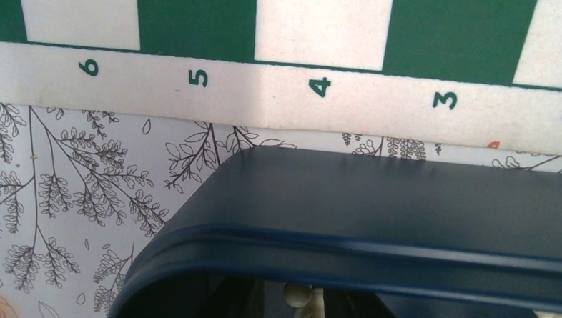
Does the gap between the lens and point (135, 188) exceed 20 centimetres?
no
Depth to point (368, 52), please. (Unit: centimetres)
8.9 centimetres
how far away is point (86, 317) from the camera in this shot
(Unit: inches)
5.4 inches
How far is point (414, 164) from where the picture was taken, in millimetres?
93 millimetres
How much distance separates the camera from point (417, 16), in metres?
0.084 metres
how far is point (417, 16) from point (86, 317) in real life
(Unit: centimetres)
17.3 centimetres
